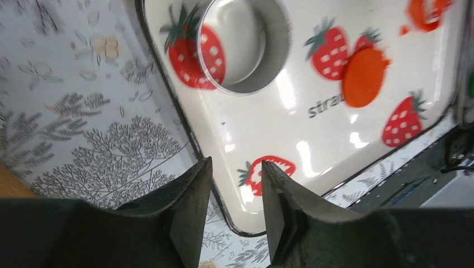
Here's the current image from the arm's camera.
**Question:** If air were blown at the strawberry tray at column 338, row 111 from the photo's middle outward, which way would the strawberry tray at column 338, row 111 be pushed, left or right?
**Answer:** Right

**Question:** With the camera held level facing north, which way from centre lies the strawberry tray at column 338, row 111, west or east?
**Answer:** East

